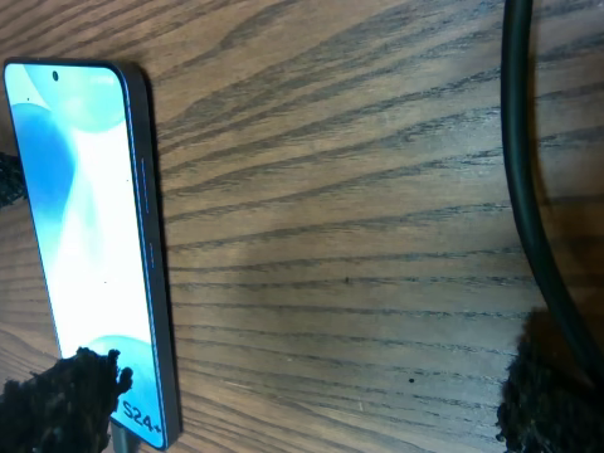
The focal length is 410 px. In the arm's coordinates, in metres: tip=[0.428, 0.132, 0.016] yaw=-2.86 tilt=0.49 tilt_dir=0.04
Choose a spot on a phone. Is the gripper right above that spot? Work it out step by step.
Phone: pixel (77, 100)
Spot straight below the gripper: (357, 321)
Error right in the picture ≈ -0.100 m
Error up in the picture ≈ 0.060 m
Picture right, in the arm's axes = (cos(yaw), sin(yaw)) = (cos(-2.86), sin(-2.86)) = (-0.961, -0.278)
Picture up, in the arm's axes = (-sin(yaw), cos(yaw)) = (0.278, -0.961)
Move = error right × picture right + error up × picture up = -0.100 × (-0.961, -0.278) + 0.060 × (0.278, -0.961) = (0.113, -0.030) m
New position = tip + move = (0.428, 0.132) + (0.113, -0.030) = (0.541, 0.102) m
Distance to move = √(0.113² + (-0.030)²) = 0.117 m
Lined up (within 0.02 m)? 0.117 ≥ 0.02, so no
